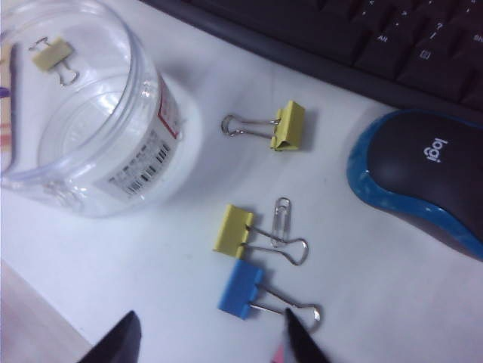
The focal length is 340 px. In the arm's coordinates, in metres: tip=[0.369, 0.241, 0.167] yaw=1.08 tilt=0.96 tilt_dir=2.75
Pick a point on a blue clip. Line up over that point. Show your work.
Blue clip: at (242, 288)
Where the gripper would land: (250, 321)
Error right in the image ≈ -0.004 m
Error up in the image ≈ 0.015 m
Image right, in the arm's axes = (cos(yaw), sin(yaw)) = (cos(1.08), sin(1.08)) = (0.471, 0.882)
Image up, in the arm's axes = (-sin(yaw), cos(yaw)) = (-0.882, 0.471)
Move = error right · image right + error up · image up = -0.004 · (0.471, 0.882) + 0.015 · (-0.882, 0.471) = (-0.015, 0.004) m
Goal = tip + move = (0.369, 0.241) + (-0.015, 0.004) = (0.354, 0.245) m
Length of the move = √((-0.015)² + 0.004²) = 0.016 m
Lined up already (within 0.02 m)? 0.016 < 0.02, so yes
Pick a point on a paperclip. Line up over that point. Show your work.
Paperclip: at (282, 219)
Where the gripper would land: (250, 321)
Error right in the image ≈ 0.016 m
Error up in the image ≈ 0.051 m
Image right, in the arm's axes = (cos(yaw), sin(yaw)) = (cos(1.08), sin(1.08)) = (0.471, 0.882)
Image up, in the arm's axes = (-sin(yaw), cos(yaw)) = (-0.882, 0.471)
Move = error right · image right + error up · image up = 0.016 · (0.471, 0.882) + 0.051 · (-0.882, 0.471) = (-0.037, 0.038) m
Goal = tip + move = (0.369, 0.241) + (-0.037, 0.038) = (0.332, 0.279) m
Length of the move = √((-0.037)² + 0.038²) = 0.053 m
Lined up already (within 0.02 m)? 0.053 ≥ 0.02, so no
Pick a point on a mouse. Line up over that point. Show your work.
Mouse: at (423, 181)
Where the gripper would land: (250, 321)
Error right in the image ≈ 0.077 m
Error up in the image ≈ 0.056 m
Image right, in the arm's axes = (cos(yaw), sin(yaw)) = (cos(1.08), sin(1.08)) = (0.471, 0.882)
Image up, in the arm's axes = (-sin(yaw), cos(yaw)) = (-0.882, 0.471)
Move = error right · image right + error up · image up = 0.077 · (0.471, 0.882) + 0.056 · (-0.882, 0.471) = (-0.013, 0.094) m
Goal = tip + move = (0.369, 0.241) + (-0.013, 0.094) = (0.356, 0.335) m
Length of the move = √((-0.013)² + 0.094²) = 0.095 m
Lined up already (within 0.02 m)? 0.095 ≥ 0.02, so no
